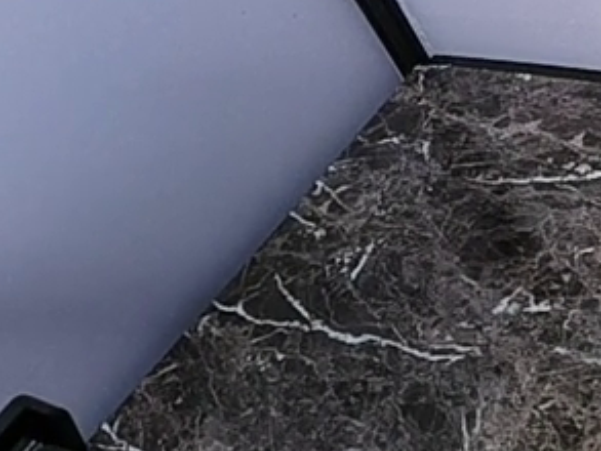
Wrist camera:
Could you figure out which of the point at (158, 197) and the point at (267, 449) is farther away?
point at (158, 197)
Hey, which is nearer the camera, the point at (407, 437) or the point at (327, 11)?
point at (407, 437)
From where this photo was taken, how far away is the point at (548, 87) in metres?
0.624
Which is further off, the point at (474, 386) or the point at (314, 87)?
point at (314, 87)
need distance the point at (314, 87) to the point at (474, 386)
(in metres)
0.409
